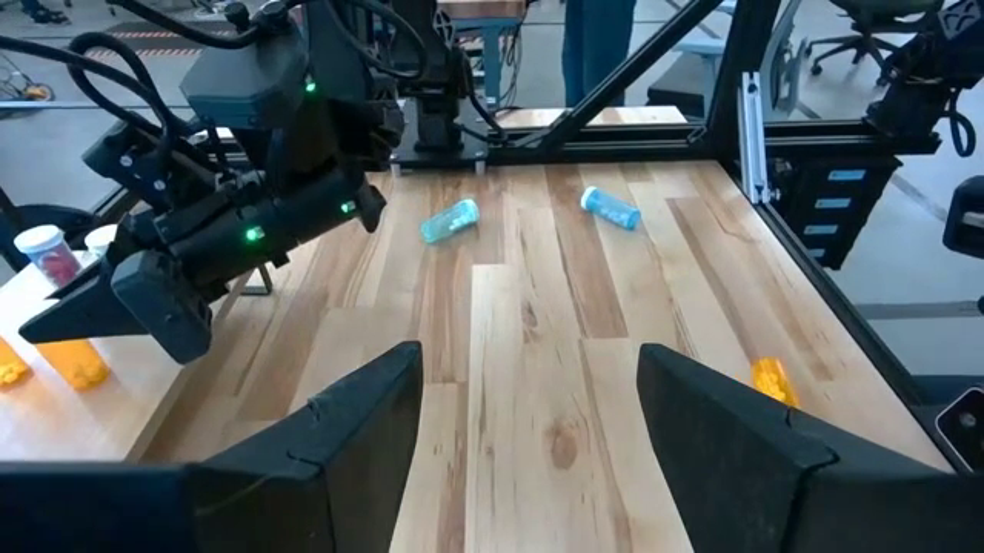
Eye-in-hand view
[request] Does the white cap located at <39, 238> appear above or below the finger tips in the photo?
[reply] Above
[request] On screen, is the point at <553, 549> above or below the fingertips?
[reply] Below
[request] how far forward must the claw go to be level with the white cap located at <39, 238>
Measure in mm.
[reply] 248 millimetres
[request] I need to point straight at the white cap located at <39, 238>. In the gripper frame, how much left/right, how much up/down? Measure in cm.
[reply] Left by 34.1 centimetres, down by 3.8 centimetres
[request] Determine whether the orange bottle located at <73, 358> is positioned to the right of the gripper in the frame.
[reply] No
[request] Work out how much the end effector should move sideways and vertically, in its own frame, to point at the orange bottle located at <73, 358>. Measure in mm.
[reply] Left by 284 millimetres, down by 101 millimetres
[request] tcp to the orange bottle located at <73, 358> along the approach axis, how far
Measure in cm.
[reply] 18.4 centimetres
